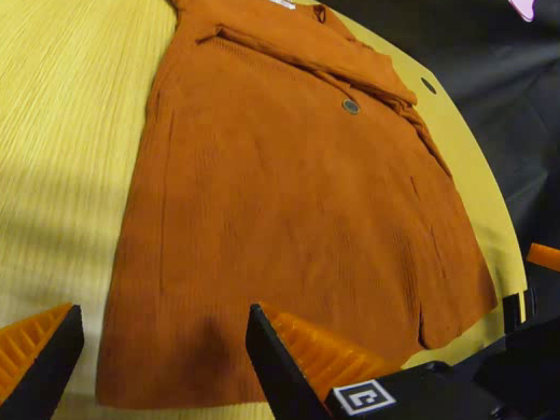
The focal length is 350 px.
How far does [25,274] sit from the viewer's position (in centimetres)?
12.5

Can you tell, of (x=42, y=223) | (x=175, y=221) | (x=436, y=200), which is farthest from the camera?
(x=436, y=200)

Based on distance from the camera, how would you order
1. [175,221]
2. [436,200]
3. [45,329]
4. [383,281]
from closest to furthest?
[45,329], [175,221], [383,281], [436,200]

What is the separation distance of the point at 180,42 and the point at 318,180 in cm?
18.5

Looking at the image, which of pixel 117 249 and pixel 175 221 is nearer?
pixel 117 249

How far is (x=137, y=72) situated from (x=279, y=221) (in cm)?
16.7

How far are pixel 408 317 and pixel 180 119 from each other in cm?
26.1

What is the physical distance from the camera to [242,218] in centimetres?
21.9

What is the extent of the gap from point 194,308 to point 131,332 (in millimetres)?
37

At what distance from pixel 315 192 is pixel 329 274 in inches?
2.93

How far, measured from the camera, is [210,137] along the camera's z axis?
23.6cm

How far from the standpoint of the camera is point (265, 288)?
20.7 cm

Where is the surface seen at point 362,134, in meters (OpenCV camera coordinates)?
(0.096, -0.091, 0.371)

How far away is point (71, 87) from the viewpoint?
0.18m

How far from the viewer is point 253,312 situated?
5.84 inches

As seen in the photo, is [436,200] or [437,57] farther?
[437,57]

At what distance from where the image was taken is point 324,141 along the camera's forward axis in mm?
318

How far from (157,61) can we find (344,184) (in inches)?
7.89

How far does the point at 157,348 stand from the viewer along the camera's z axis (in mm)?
150

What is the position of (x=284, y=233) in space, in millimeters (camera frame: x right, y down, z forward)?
(4, 18, 236)

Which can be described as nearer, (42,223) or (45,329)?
(45,329)

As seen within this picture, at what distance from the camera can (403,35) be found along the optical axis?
737 mm

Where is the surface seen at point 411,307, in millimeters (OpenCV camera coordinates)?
(122, 97, 281)
